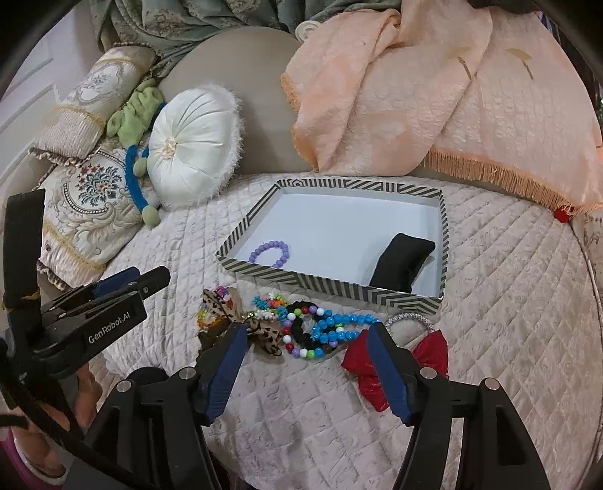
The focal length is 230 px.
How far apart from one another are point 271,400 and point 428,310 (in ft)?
0.660

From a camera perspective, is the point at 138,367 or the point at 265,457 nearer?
the point at 265,457

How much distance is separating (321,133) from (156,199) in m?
0.578

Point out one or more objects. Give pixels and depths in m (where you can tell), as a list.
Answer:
- red bow [433,351]: 0.195 m
- blue bead bracelet [339,326]

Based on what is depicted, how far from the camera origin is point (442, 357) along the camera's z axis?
19.0cm

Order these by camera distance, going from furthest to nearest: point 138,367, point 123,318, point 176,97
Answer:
point 176,97 > point 138,367 > point 123,318

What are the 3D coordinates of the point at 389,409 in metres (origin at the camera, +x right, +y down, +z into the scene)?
(0.084, 0.139, 0.185)

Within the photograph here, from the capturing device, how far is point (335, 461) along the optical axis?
0.536 ft

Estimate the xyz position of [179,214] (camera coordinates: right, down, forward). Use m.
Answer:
(-0.357, -0.153, 0.595)

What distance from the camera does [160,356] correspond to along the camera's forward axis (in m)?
0.296

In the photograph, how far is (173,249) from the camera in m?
0.468

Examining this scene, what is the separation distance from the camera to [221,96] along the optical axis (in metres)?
0.478

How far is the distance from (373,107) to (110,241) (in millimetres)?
801

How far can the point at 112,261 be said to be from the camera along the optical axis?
1.817ft

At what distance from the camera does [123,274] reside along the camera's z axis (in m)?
0.177

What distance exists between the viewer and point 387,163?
0.434m

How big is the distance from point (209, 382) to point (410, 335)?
0.227 meters

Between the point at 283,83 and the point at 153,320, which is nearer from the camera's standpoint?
the point at 153,320
